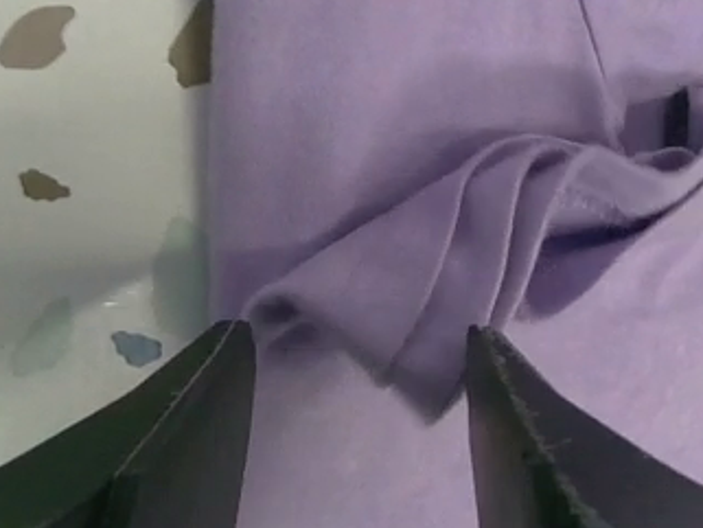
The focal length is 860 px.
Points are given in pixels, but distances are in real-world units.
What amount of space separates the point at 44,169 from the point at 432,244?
76 millimetres

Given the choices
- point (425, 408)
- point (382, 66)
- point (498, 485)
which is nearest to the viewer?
point (498, 485)

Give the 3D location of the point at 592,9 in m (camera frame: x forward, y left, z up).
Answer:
(0.203, -0.059, 0.062)

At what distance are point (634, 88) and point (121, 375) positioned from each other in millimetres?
146

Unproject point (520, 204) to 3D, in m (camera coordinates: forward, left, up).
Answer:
(0.191, -0.038, 0.013)

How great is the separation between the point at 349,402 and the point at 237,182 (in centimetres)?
5.9

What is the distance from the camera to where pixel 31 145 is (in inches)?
5.80

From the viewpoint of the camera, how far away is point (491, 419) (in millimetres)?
111

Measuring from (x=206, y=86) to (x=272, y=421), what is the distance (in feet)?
0.239

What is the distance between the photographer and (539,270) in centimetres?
21.5

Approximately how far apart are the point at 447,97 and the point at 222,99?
0.053m

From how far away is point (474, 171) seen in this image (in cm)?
18.7

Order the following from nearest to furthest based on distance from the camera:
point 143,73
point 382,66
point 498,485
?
point 498,485 < point 143,73 < point 382,66

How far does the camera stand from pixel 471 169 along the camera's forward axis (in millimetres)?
186

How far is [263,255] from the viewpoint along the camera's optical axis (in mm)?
174

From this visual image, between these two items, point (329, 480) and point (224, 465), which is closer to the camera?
point (224, 465)

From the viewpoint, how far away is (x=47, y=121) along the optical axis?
0.147 metres

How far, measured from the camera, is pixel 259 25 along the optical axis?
0.157 meters

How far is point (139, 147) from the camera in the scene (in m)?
0.157

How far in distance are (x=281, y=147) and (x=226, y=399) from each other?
0.196ft

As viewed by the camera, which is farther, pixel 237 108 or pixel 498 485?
pixel 237 108

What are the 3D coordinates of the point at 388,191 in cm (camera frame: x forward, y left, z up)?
(18.5, -0.8, 1.6)

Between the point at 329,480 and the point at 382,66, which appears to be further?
the point at 329,480
